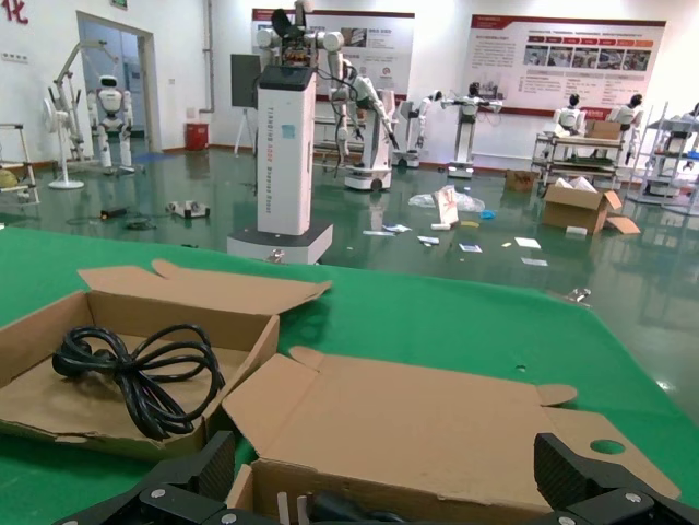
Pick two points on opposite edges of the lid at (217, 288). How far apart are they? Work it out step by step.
Actual span ≈ 31.2 cm
Opposite edges: (79, 270), (309, 300)
Apparent span = √((309 - 79)² + (300 - 270)²) = 232 px
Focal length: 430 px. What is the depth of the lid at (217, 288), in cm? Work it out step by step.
Distance = focal length × actual span / apparent span = 430 × 31.2 / 232 = 57.8 cm
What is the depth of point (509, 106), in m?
6.299
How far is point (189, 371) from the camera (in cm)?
46.6
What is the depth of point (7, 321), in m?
0.540
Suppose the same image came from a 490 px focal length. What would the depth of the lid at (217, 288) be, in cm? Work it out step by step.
Distance = focal length × actual span / apparent span = 490 × 31.2 / 232 = 65.9 cm
